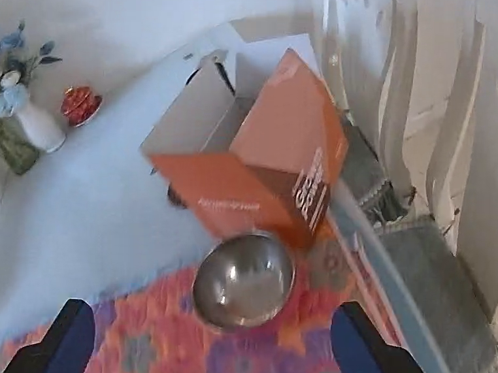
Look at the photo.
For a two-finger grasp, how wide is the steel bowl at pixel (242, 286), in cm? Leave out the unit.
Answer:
10.6
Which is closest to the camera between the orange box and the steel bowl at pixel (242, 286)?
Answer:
orange box
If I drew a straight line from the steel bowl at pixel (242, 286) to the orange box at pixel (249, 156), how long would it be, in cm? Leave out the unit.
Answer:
14.1
